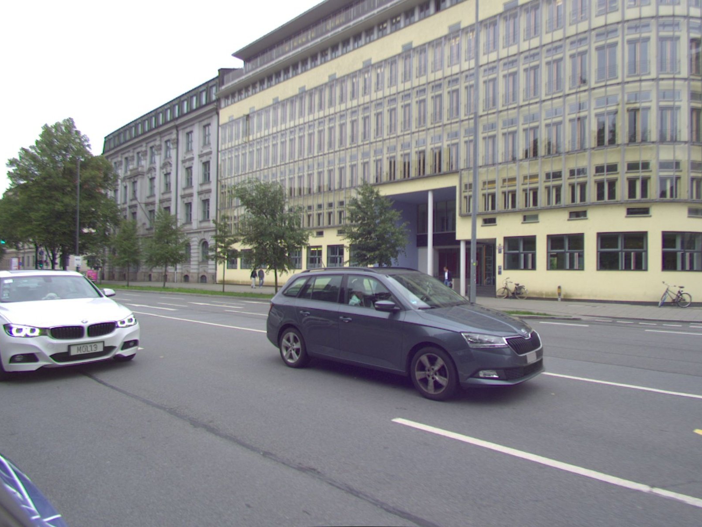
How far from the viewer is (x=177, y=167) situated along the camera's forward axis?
54100mm

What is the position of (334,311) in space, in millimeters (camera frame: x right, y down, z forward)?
(-223, 628, 5908)

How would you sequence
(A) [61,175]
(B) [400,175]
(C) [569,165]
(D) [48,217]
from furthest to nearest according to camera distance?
(A) [61,175] → (D) [48,217] → (B) [400,175] → (C) [569,165]

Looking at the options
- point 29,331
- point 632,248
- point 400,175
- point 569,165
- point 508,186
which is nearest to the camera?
point 29,331

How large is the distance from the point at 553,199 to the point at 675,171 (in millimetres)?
5555

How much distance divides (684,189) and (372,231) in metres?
15.5

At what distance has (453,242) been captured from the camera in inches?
1284

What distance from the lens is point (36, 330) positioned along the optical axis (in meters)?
6.73

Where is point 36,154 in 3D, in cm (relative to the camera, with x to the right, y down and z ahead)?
(-3596, -1212, 5116)

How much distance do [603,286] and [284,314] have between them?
20.7 meters

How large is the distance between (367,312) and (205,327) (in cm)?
681

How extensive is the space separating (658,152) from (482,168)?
29.5 ft

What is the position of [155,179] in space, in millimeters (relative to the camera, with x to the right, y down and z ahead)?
(-25227, -10509, 57463)

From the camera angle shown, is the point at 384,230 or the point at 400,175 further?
the point at 400,175

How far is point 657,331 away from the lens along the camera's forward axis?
11.5 m

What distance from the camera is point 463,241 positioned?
27512 mm

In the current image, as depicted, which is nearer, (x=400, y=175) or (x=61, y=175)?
(x=400, y=175)

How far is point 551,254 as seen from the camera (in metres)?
24.2

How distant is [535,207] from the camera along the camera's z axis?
24054mm

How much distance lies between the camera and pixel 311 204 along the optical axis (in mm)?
37130

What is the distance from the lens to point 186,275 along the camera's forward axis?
172 ft

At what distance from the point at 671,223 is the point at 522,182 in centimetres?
744

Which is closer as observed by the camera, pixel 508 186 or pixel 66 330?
pixel 66 330
